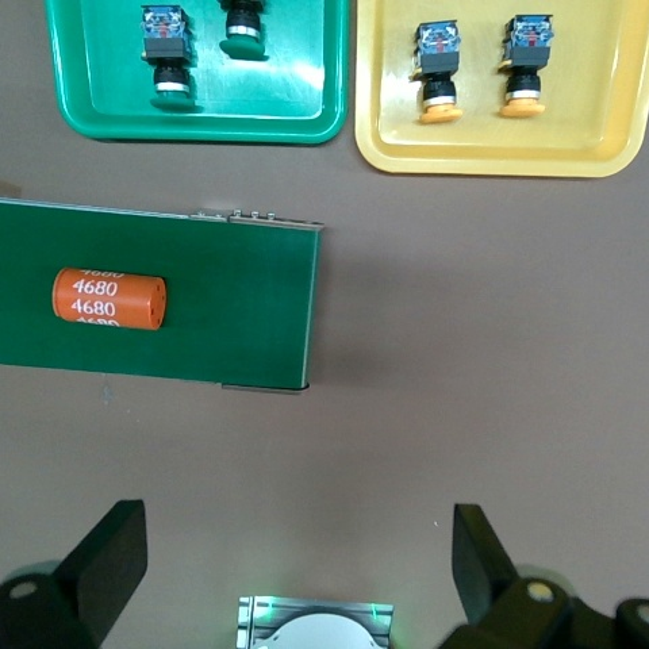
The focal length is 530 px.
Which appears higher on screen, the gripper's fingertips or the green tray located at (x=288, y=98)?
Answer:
the green tray located at (x=288, y=98)
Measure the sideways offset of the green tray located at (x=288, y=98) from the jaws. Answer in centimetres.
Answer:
left 3.2 cm
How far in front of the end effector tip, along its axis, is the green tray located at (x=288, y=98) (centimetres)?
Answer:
around 34.5 cm
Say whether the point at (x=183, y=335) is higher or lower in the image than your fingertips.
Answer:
higher
